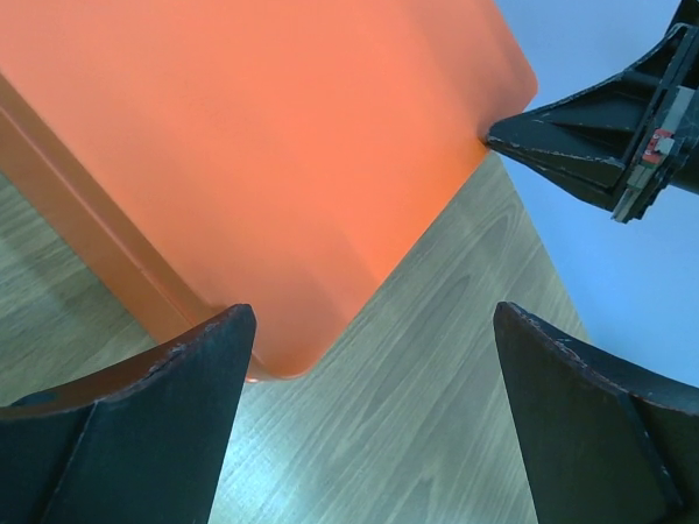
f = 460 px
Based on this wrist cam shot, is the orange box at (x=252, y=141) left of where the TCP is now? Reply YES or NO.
YES
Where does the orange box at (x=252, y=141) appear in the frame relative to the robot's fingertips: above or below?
In the frame, the orange box at (x=252, y=141) is above the robot's fingertips.
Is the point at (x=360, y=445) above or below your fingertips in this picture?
The point at (x=360, y=445) appears below the fingertips in the picture.
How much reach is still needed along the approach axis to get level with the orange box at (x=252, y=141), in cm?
6 centimetres from the fingertips.
